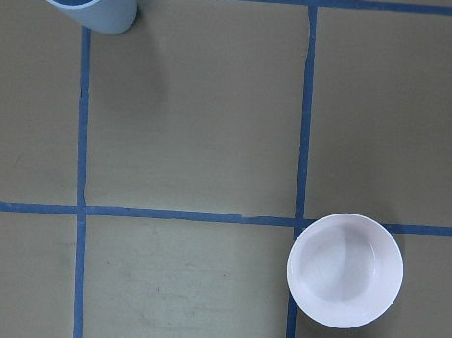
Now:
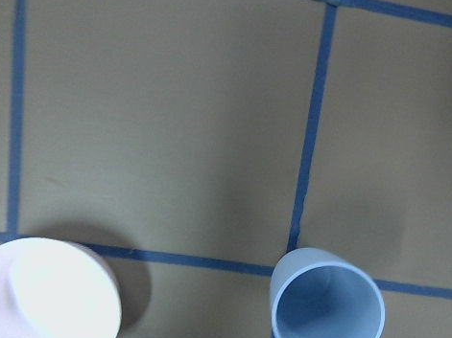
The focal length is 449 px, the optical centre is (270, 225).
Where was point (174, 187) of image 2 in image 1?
[419, 170]
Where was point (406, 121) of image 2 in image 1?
out of view
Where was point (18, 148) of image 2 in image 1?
[301, 150]
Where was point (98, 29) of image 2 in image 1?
[361, 54]
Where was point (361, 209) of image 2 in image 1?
out of view
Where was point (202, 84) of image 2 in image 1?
[439, 88]
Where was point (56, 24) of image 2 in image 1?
[330, 54]
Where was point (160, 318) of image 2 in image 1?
[410, 279]
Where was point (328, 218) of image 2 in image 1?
out of view
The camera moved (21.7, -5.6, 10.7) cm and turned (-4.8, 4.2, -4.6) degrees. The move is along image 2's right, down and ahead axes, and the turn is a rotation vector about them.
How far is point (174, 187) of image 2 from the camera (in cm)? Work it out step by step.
Match in image 1: (419, 170)
Lens distortion: small
Corrected for the turn = (419, 170) rotated by (4.8, -4.2, 4.6) degrees = (390, 144)
Disparity in x = 390 - 174 = 216 px
Pixels from centre = 390 - 270 = 120 px
Depth = (focal length · move right - pixels from centre · move ahead) / disparity = (449 · 21.7 - 120 · 10.7) / 216 = (9743.3 - 1284) / 216 = 8459.3 / 216 = 39.2 cm
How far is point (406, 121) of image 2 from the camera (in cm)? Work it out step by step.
Match in image 1: out of view, so can't triangulate
Depth by eye ≈ 39.3 cm
